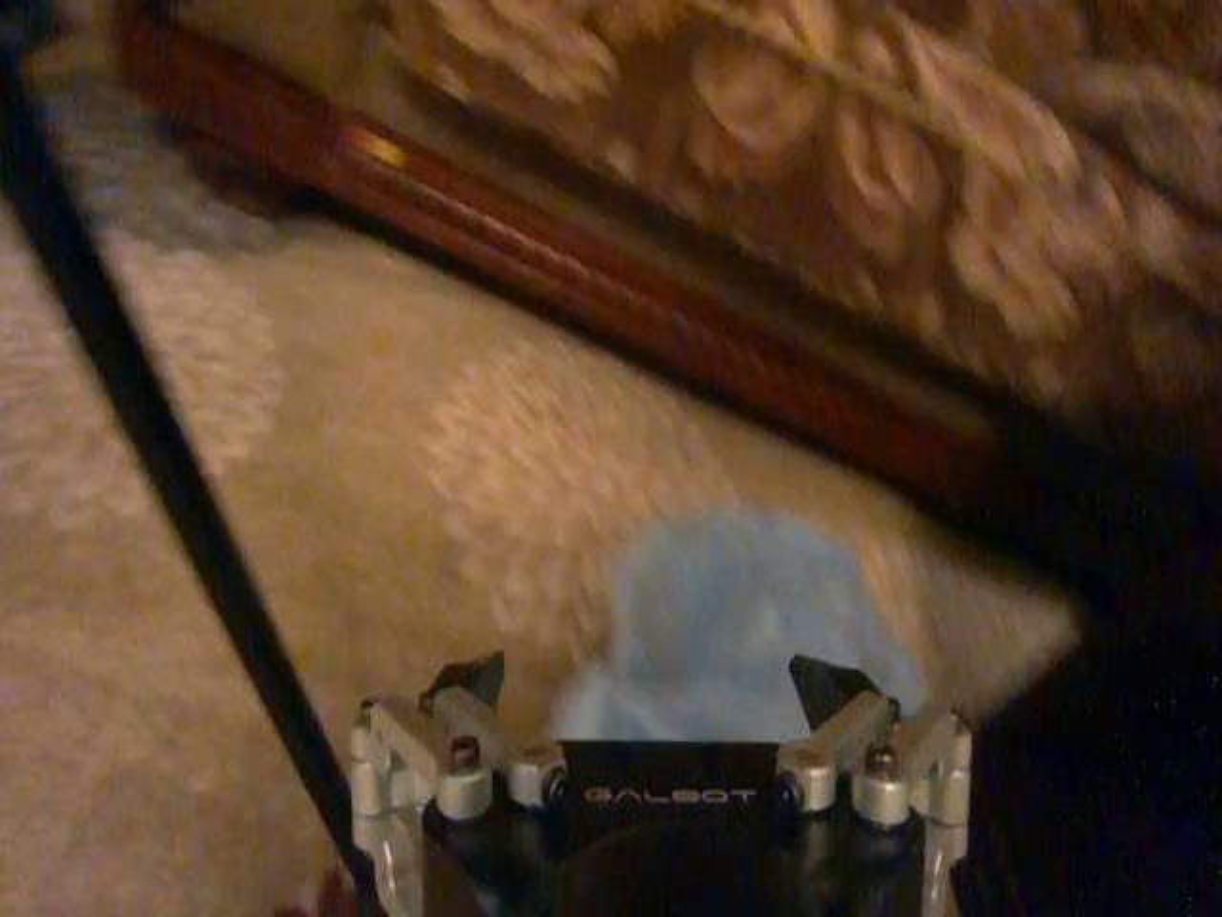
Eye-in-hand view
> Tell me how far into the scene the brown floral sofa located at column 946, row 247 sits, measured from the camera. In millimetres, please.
Around 714 mm.
